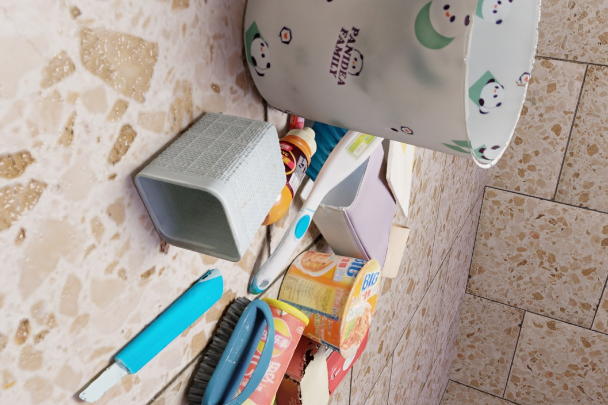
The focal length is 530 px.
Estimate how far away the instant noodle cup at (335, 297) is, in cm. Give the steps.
Endpoints: (343, 256), (344, 358)
True span ≈ 15.4 cm
Span in pixels = √((344 − 343)² + (358 − 256)²) = 102 px
Distance from the camera = focal length × true span / span in pixels = 530 × 15.4 / 102 = 80.0 cm
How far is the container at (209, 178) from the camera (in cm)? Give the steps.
Endpoints: (133, 181), (285, 181)
True span ≈ 14.2 cm
Span in pixels = 285 − 133 = 152 px
Distance from the camera = focal length × true span / span in pixels = 530 × 14.2 / 152 = 49.5 cm
